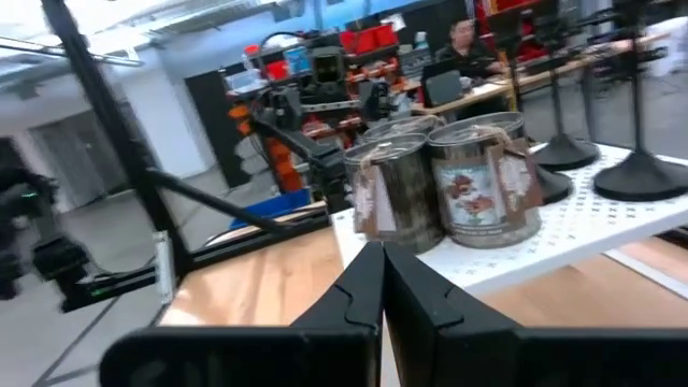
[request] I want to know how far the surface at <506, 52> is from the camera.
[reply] Approx. 0.287 m
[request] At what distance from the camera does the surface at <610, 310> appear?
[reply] Approx. 0.349 m
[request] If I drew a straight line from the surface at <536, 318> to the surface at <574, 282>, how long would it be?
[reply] Approx. 0.077 m
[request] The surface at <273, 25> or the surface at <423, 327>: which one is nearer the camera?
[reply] The surface at <423, 327>
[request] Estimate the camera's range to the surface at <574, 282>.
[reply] Approx. 0.399 m
